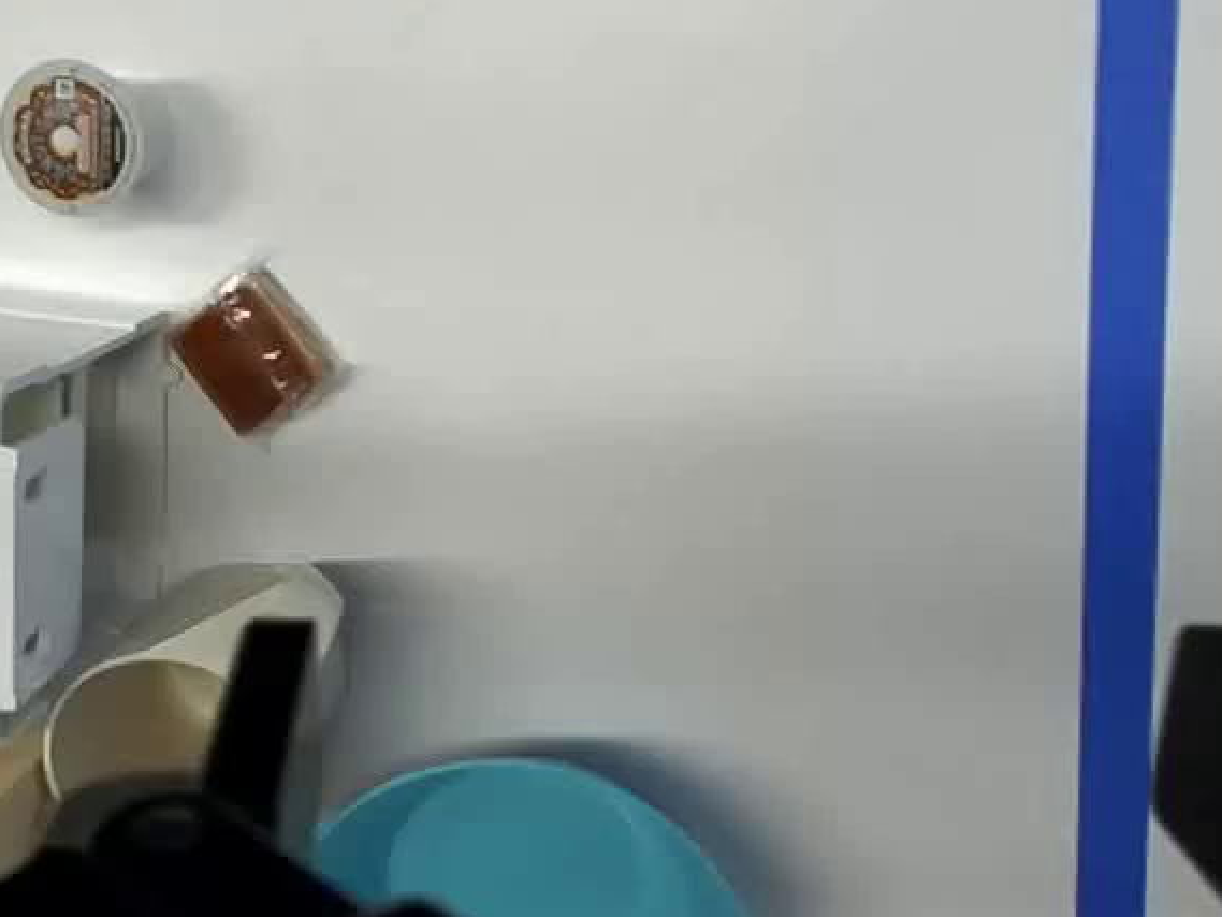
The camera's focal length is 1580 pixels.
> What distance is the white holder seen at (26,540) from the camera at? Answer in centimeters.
Around 47.4 cm
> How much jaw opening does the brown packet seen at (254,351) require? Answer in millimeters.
Around 49 mm
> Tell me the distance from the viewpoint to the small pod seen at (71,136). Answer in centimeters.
Around 52.2 cm
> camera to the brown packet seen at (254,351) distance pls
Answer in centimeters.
Around 56.5 cm
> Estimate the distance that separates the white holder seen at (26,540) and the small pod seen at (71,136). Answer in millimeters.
Around 141 mm
